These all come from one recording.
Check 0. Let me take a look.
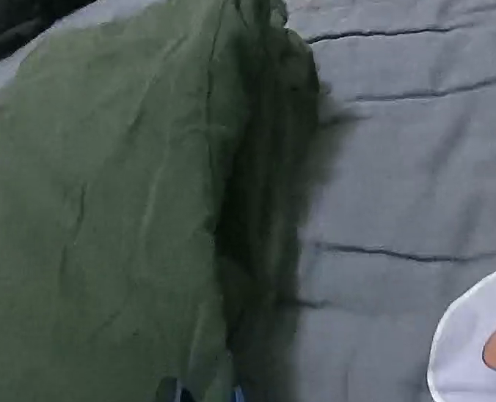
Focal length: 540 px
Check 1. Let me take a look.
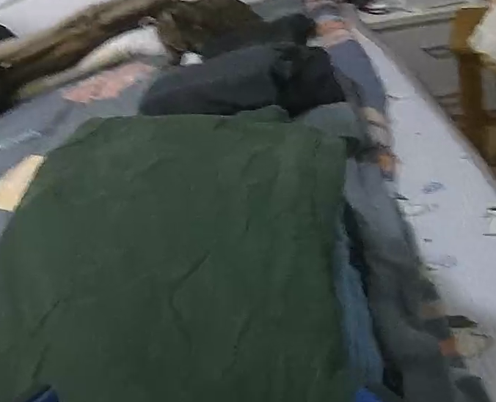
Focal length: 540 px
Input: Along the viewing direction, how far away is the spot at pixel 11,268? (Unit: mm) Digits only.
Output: 312
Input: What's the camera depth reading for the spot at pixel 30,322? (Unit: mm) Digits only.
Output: 280
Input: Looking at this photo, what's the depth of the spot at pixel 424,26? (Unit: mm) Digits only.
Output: 1375
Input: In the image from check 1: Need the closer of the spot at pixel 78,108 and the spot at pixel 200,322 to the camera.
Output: spot at pixel 200,322
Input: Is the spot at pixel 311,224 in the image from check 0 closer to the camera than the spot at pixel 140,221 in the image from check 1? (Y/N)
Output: Y.
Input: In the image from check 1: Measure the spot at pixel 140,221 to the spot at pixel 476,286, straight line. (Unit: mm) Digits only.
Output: 311
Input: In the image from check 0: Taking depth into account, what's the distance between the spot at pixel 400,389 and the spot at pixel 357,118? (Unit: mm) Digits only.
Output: 161
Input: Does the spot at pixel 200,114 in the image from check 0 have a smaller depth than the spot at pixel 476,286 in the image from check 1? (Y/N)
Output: Y.
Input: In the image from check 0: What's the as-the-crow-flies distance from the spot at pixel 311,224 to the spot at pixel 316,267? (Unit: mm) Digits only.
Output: 25
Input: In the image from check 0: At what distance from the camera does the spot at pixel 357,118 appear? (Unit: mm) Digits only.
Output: 290
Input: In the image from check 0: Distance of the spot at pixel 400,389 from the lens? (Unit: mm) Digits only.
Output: 172
